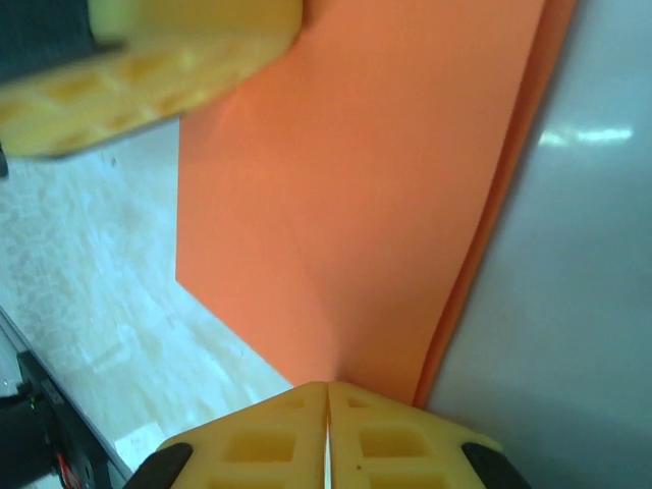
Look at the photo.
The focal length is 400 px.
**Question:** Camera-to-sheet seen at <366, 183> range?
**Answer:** 7.4cm

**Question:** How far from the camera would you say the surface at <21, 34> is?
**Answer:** 4.3cm

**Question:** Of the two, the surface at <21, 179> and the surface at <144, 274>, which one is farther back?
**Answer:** the surface at <21, 179>

